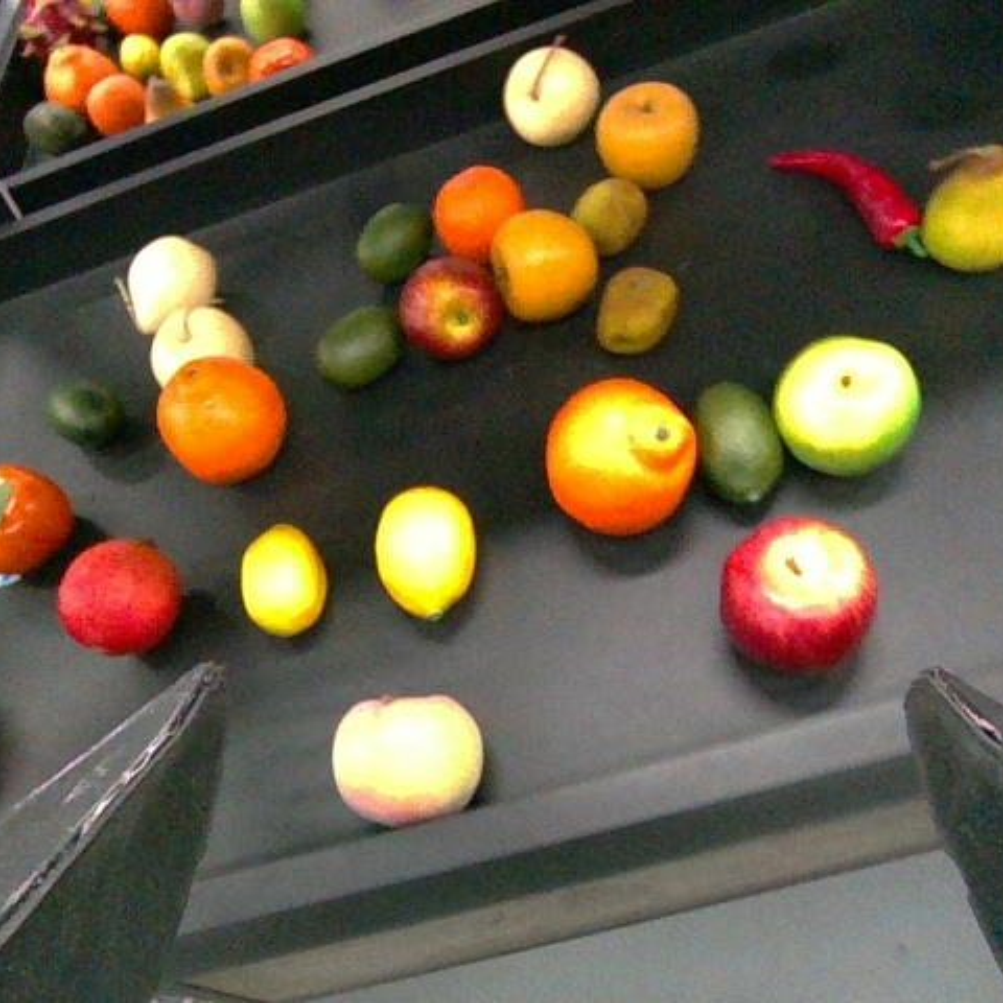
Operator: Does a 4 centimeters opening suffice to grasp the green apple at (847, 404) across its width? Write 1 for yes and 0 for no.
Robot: 0
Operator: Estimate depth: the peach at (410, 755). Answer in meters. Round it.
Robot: 0.44 meters
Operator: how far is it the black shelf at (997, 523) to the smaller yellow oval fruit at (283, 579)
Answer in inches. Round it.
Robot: 17 inches
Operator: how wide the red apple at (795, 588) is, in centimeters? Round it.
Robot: 8 centimeters
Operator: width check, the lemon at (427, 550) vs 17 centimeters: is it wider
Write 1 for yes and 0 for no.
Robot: 0
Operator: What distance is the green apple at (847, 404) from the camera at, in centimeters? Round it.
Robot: 49 centimeters
